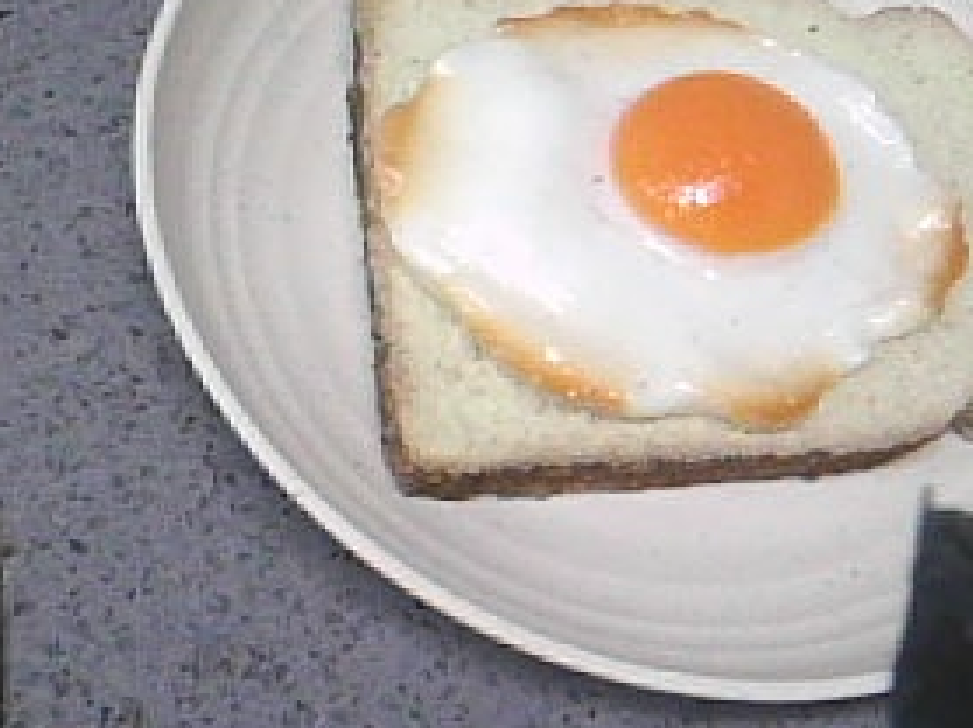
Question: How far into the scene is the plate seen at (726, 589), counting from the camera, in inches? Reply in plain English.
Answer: The range from the camera to the plate seen at (726, 589) is 11.4in.

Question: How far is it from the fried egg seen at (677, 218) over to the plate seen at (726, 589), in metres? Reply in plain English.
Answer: The estimated distance from the plate seen at (726, 589) to the fried egg seen at (677, 218) is 0.065m.

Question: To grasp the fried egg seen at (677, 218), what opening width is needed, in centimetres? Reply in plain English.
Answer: The estimated width of the fried egg seen at (677, 218) is 8.9cm.

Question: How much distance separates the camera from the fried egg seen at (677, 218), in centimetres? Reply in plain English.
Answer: The depth of the fried egg seen at (677, 218) is 30.4cm.

